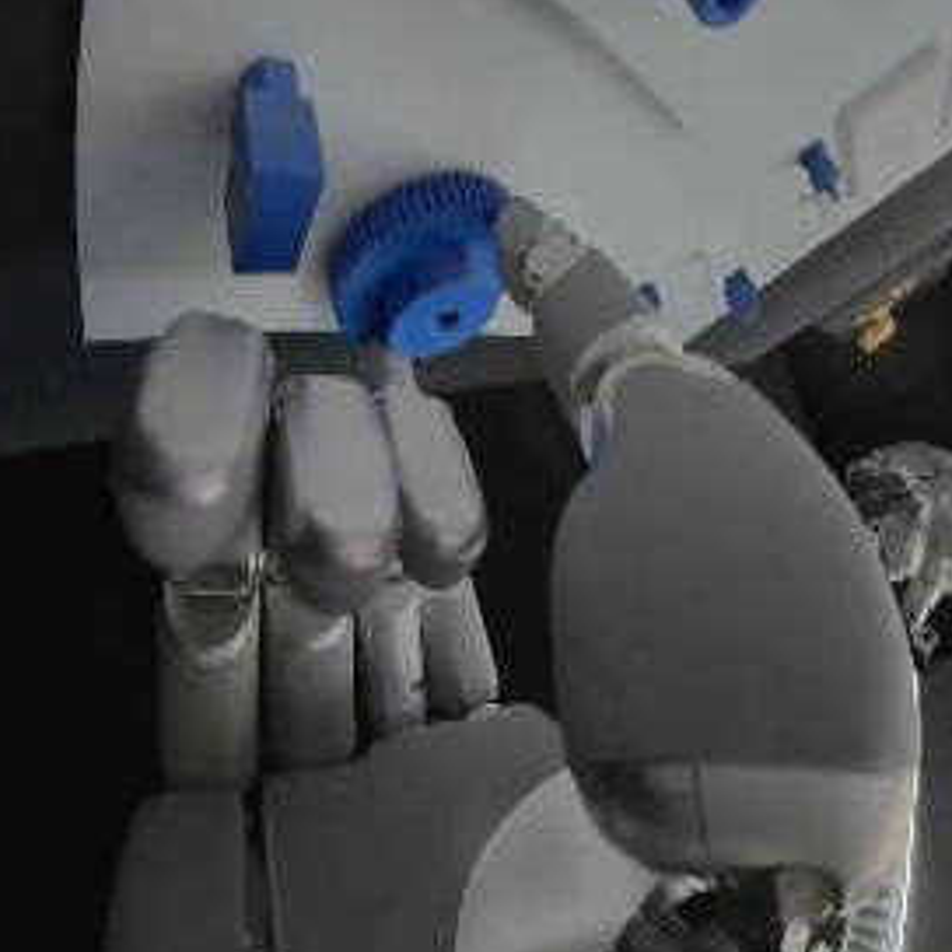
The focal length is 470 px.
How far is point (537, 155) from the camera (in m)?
0.122
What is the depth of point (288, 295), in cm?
13.3
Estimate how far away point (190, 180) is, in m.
0.082
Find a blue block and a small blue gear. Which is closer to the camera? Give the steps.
Blue block: at (271, 194), depth ≈ 6.4 cm
Small blue gear: at (418, 274), depth ≈ 12.2 cm
Compare the depths: 6.4 < 12.2
Answer: blue block
